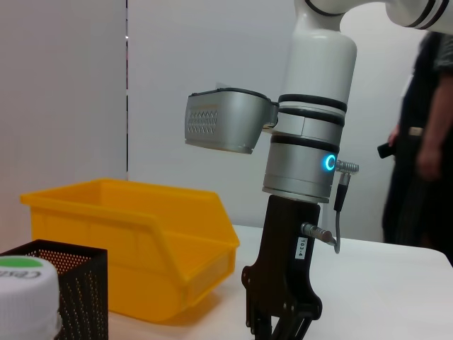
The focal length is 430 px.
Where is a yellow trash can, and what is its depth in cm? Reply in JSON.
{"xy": [177, 270], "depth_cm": 41.9}
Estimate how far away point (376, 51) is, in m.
0.911
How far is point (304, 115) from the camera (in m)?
0.330
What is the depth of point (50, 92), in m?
0.659
